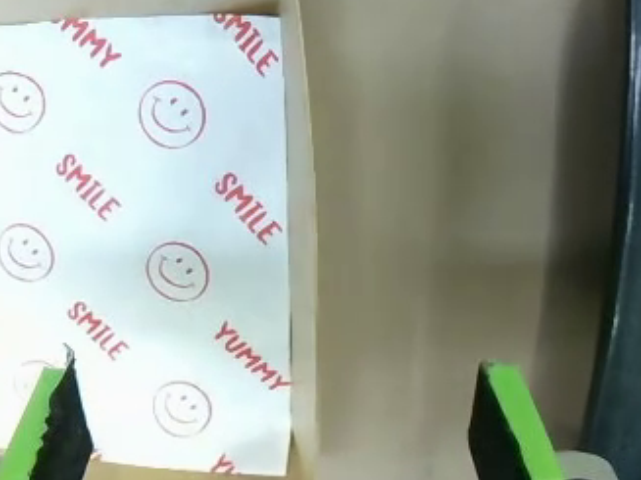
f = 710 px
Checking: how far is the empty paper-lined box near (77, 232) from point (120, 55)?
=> Roughly 2.0 inches.
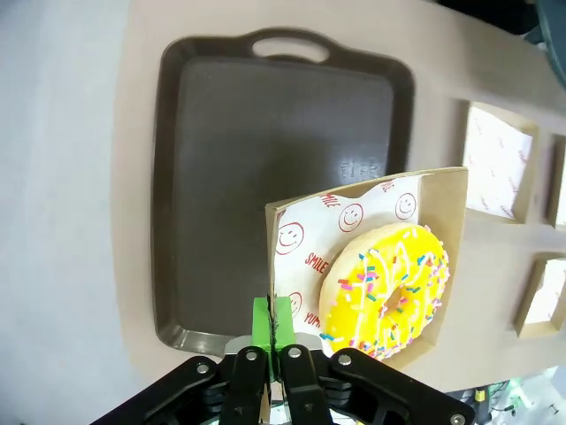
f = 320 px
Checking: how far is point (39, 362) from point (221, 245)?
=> Roughly 41.5 inches.
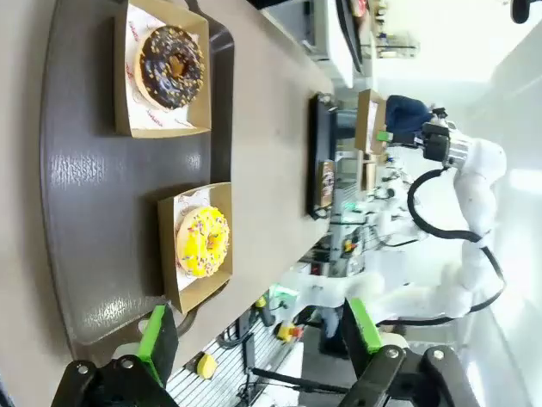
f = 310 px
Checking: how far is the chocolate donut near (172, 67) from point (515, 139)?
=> Roughly 137.5 inches.
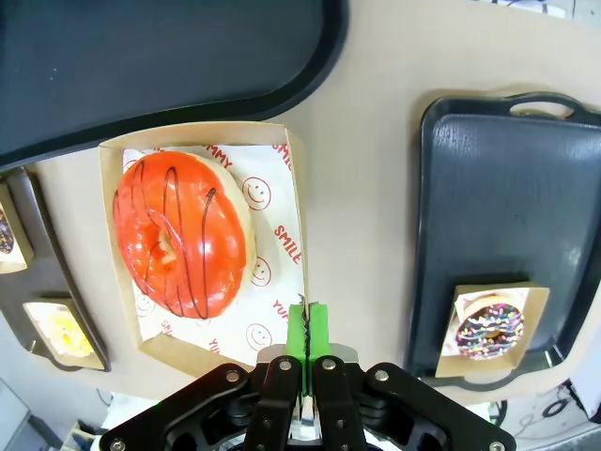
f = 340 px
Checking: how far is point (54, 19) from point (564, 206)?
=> Roughly 26.0 inches.
